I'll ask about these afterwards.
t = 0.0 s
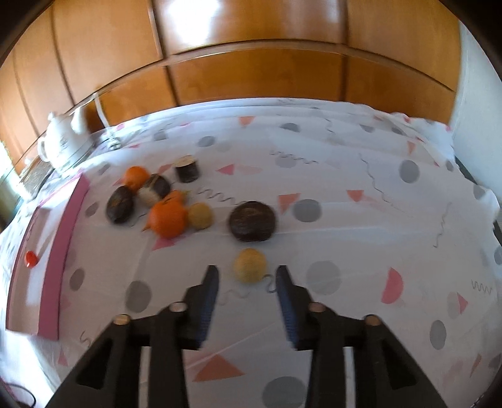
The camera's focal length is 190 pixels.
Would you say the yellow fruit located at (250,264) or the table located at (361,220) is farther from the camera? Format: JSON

{"answer": "table"}

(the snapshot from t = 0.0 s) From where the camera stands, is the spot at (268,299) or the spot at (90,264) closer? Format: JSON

{"answer": "spot at (268,299)"}

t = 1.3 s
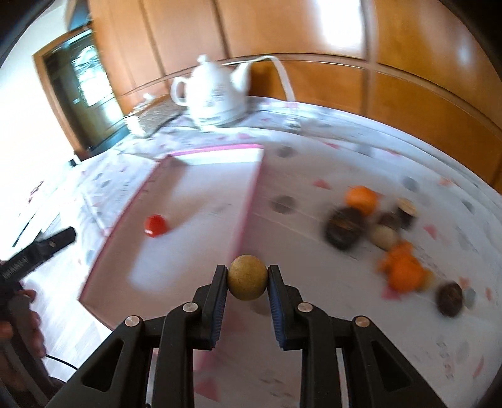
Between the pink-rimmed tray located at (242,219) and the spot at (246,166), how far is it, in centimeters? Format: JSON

{"answer_cm": 13.1}

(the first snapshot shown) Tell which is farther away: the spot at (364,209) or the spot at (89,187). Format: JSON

{"answer": "spot at (89,187)"}

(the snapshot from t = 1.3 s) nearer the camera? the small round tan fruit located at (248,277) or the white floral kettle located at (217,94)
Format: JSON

{"answer": "small round tan fruit"}

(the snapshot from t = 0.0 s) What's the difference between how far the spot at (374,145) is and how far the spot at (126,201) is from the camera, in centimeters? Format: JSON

{"answer_cm": 4.5}

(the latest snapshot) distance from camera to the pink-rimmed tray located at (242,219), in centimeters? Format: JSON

{"answer_cm": 19.3}

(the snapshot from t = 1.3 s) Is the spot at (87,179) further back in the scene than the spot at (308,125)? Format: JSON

{"answer": true}

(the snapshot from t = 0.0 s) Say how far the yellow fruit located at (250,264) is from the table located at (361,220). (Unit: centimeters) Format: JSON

{"answer_cm": 12.6}

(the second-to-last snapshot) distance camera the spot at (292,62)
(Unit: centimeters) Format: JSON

{"answer_cm": 29.2}

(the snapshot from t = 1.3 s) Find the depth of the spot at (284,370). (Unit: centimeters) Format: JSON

{"answer_cm": 12.2}

